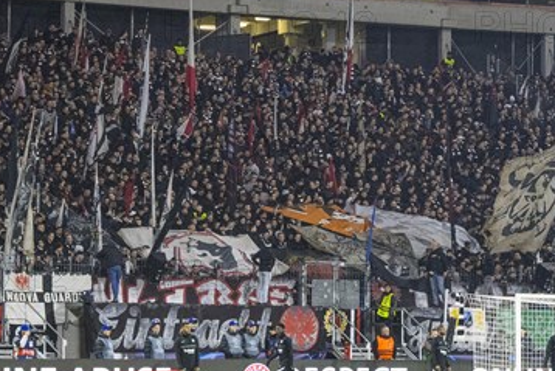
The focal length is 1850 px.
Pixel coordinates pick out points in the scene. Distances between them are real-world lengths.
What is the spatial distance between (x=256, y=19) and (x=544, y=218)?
1726 cm

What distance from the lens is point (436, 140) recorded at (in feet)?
195

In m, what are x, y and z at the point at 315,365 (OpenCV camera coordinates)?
(0.91, 4.30, 44.22)

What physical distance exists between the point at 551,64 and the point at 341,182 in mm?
18061

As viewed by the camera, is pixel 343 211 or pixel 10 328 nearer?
pixel 10 328

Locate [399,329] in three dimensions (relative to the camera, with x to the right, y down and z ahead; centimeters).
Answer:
(329, 390, 4996)

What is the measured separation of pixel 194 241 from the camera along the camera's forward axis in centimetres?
5133

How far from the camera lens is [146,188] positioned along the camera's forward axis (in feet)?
174

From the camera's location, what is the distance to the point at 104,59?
57769 millimetres

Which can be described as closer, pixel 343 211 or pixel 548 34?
pixel 343 211

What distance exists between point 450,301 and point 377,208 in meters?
5.63

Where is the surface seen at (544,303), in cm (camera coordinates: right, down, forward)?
(637, 281, 4389)

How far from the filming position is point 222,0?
65.9 m

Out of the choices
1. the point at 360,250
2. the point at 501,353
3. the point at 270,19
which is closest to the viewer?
the point at 501,353

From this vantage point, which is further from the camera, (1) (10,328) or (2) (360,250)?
(2) (360,250)

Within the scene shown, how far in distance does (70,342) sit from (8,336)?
1892mm

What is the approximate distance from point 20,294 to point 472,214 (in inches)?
687

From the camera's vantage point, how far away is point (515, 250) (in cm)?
5573

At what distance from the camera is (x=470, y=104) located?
62.5 metres

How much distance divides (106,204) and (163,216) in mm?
1625

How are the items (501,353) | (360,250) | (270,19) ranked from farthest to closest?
1. (270,19)
2. (360,250)
3. (501,353)

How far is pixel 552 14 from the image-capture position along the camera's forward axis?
71.6 metres

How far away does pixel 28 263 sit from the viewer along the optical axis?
46.3m
